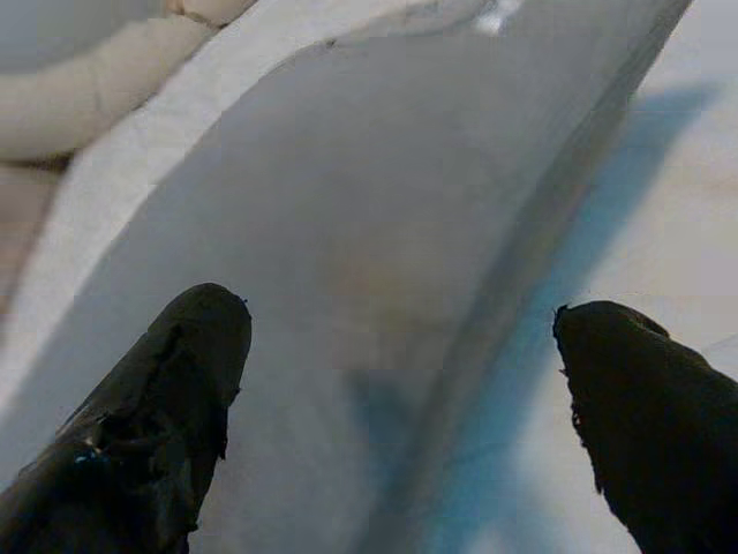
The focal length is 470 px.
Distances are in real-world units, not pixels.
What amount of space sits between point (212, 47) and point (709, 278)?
35.63 inches

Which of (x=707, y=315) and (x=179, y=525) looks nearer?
(x=179, y=525)

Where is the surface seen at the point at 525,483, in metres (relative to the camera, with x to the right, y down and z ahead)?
(0.074, 0.100, 0.222)

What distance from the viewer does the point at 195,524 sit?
0.071 meters

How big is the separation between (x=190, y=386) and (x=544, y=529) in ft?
0.645

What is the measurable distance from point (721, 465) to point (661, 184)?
28.5 cm

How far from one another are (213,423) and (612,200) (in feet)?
0.967

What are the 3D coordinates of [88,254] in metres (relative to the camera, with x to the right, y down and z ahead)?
(-0.365, -0.023, 0.605)

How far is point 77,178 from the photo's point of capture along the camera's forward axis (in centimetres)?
83.5

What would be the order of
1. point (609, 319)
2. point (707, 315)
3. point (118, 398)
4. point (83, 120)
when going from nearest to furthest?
point (118, 398), point (609, 319), point (707, 315), point (83, 120)

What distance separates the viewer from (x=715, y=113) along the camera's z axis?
305 mm

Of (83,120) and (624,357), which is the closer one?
(624,357)

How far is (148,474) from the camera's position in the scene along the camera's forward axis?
0.060m

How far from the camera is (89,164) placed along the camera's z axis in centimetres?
84.9

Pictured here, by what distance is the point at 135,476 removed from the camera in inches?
2.30

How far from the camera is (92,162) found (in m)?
0.845

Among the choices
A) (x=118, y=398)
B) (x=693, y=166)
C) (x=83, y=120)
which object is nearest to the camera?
(x=118, y=398)

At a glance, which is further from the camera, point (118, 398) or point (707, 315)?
point (707, 315)

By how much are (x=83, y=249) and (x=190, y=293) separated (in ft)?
2.076

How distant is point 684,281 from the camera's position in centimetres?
25.8

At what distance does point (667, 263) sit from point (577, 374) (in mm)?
216

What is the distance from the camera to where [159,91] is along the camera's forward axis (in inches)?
35.19

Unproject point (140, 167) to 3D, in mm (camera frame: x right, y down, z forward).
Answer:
(-342, -154, 694)
